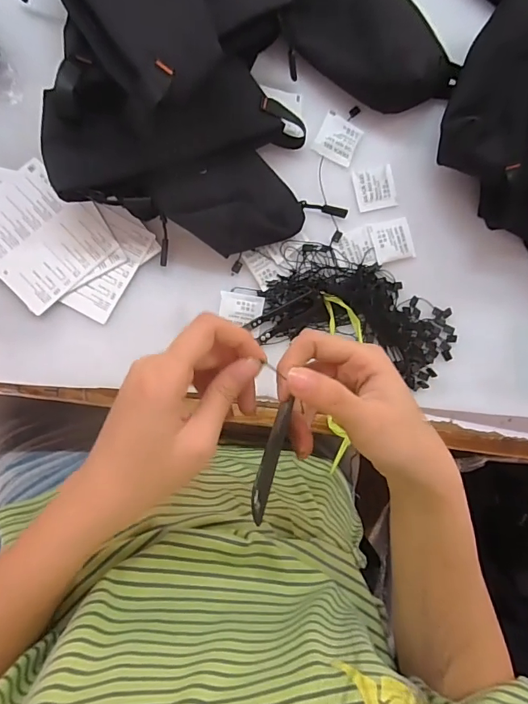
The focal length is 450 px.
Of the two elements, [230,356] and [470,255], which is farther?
[470,255]

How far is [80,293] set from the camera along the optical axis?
1.253 feet

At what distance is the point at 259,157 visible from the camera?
402 millimetres

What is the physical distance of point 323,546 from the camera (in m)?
0.35

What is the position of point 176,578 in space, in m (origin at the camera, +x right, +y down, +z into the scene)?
(-0.058, 0.151, 0.299)

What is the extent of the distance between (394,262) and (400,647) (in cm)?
32.2

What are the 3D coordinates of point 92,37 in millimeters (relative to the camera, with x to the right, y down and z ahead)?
(-119, -217, 312)

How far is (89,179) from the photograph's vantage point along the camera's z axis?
33.8cm

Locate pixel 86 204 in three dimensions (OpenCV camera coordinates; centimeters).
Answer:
(-15.2, -12.6, 38.6)

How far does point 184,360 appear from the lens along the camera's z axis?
235 mm

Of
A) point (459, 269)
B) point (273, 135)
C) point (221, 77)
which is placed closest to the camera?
point (221, 77)

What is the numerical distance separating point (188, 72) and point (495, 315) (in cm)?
35.4

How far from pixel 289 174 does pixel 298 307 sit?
12.3 centimetres

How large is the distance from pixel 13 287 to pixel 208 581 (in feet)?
0.91

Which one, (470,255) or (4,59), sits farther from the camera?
(470,255)

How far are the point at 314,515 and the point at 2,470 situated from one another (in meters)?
0.32

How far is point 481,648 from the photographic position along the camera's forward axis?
31.0 centimetres

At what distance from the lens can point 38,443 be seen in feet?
1.56

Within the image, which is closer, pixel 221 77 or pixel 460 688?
pixel 460 688

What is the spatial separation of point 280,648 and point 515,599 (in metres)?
0.70

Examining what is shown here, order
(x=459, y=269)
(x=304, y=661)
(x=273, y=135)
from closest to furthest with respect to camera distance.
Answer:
(x=304, y=661), (x=273, y=135), (x=459, y=269)

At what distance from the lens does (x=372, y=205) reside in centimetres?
43.0

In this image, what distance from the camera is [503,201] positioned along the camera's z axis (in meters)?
0.39
